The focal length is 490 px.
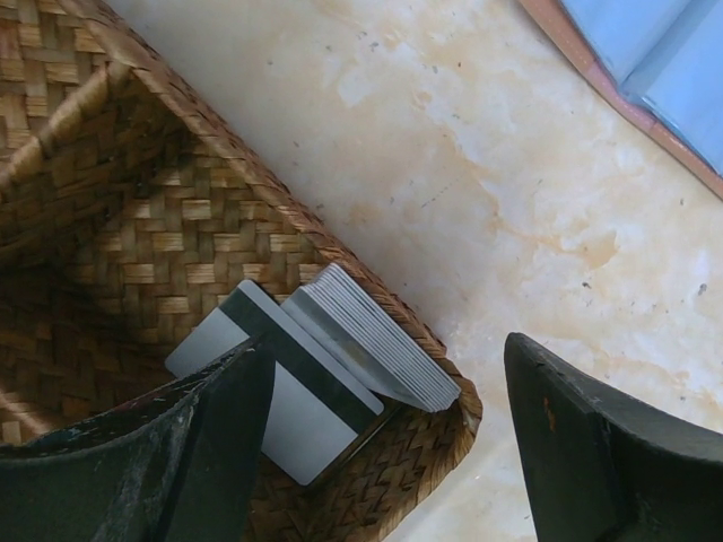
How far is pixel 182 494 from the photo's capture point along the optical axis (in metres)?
0.09

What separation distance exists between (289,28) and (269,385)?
0.15 metres

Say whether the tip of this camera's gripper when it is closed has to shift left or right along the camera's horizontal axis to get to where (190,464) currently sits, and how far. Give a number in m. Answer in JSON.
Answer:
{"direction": "left", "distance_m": 0.039}

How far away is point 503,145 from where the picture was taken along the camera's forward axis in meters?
0.22

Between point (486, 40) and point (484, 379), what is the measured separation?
0.15 m

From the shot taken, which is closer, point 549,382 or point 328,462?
point 549,382

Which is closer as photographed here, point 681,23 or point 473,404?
point 473,404

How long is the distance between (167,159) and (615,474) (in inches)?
7.93

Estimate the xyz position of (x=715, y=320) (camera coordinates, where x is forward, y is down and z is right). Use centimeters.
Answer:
(22.6, 2.4, 17.5)

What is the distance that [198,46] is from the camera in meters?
0.21

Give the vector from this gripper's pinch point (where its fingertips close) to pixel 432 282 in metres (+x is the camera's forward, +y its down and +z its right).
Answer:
(0.073, -0.016, 0.024)

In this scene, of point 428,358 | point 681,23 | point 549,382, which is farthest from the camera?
point 681,23

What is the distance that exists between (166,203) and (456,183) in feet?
0.42

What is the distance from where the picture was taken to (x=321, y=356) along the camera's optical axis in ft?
0.72

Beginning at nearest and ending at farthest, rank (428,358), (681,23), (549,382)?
1. (549,382)
2. (428,358)
3. (681,23)

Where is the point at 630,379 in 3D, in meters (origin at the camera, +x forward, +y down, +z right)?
(0.228, 0.054, 0.132)

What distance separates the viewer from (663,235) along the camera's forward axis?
22.1 cm

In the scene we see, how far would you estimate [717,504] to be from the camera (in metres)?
0.05

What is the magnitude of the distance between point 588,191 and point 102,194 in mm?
205

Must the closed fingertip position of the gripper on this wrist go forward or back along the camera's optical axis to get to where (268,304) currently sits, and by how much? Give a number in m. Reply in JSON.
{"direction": "forward", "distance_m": 0.069}

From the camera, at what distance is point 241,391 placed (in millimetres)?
116

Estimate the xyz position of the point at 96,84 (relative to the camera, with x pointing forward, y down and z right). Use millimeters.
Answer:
(137, -50, -71)

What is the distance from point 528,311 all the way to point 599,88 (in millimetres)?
105

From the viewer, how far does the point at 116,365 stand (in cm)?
19.4

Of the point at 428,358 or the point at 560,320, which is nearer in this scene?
the point at 428,358

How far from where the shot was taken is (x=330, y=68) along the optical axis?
0.21 m

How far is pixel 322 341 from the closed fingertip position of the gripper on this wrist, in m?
0.07
